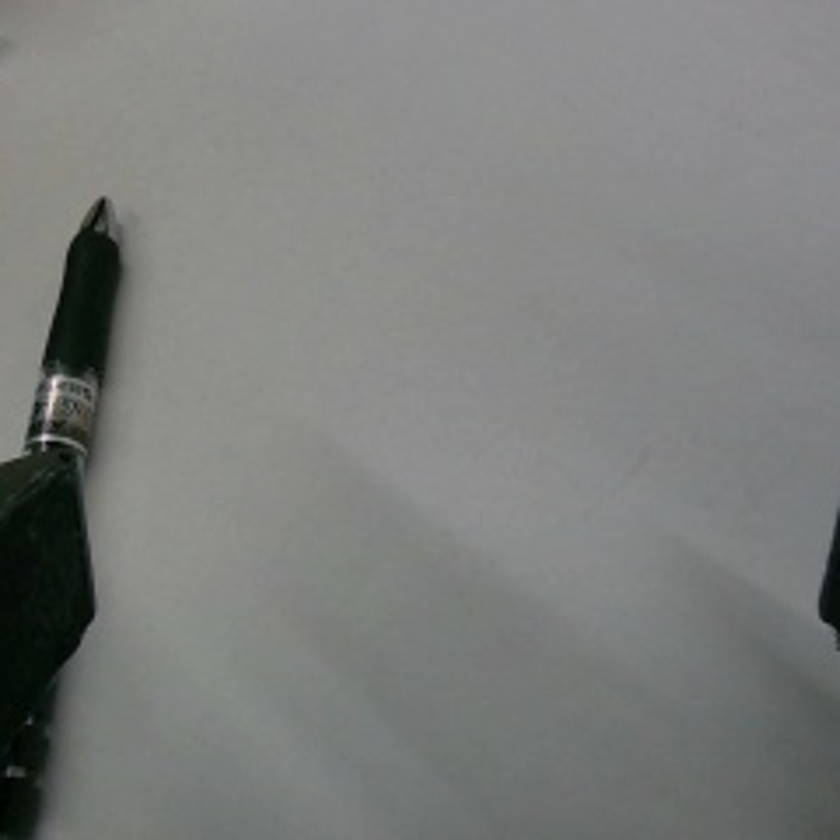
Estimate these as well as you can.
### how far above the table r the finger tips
about 22 mm

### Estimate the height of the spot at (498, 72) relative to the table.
about 0 mm

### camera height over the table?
about 120 mm

